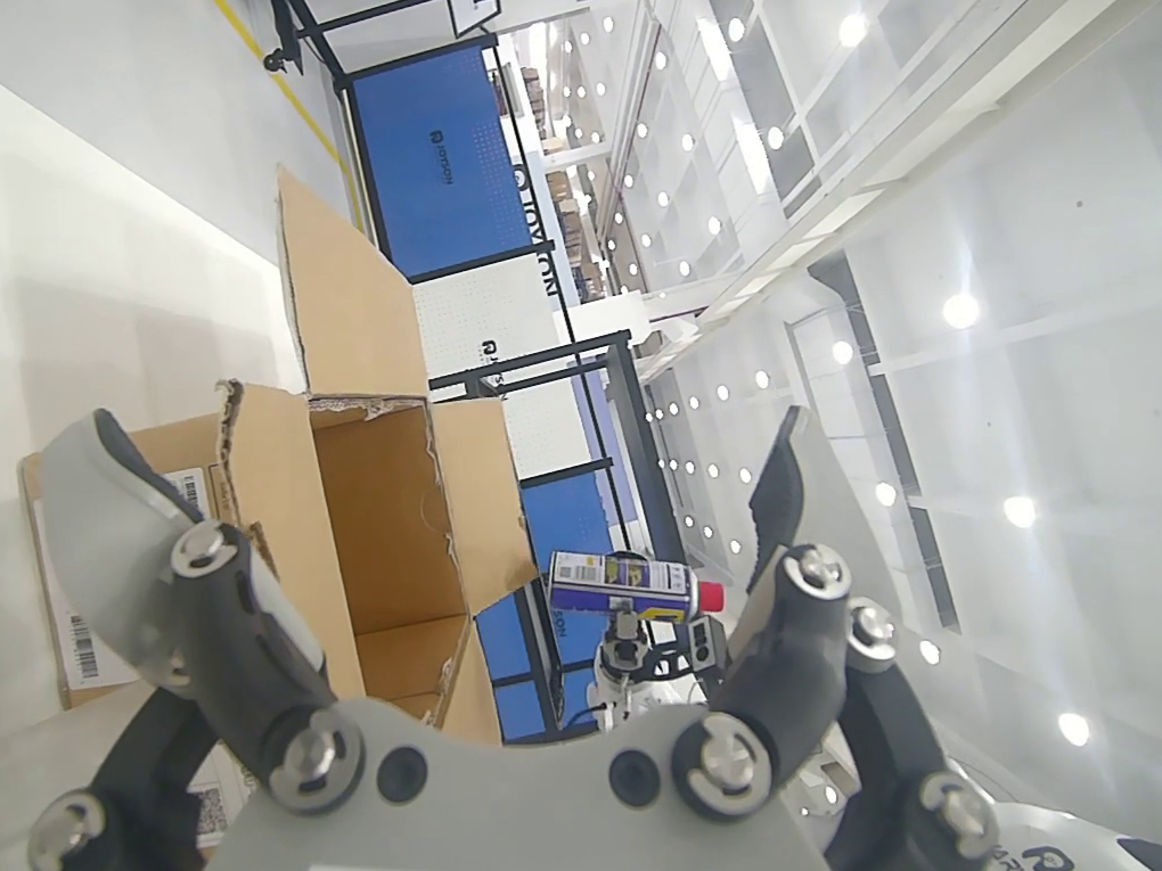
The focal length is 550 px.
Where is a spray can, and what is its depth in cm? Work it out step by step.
Pixel: (581, 580)
Edges: (548, 577), (722, 596)
Apparent size = √((722 - 548)² + (596 - 577)²) = 175 px
Actual size ≈ 19.8 cm
Depth = focal length · actual size / apparent size = 550 · 19.8 / 175 = 62.2 cm
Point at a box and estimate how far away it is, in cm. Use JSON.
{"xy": [384, 512], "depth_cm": 56.9}
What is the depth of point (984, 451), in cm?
443.6
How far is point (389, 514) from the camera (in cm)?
57.0
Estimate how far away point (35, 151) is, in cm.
32.4
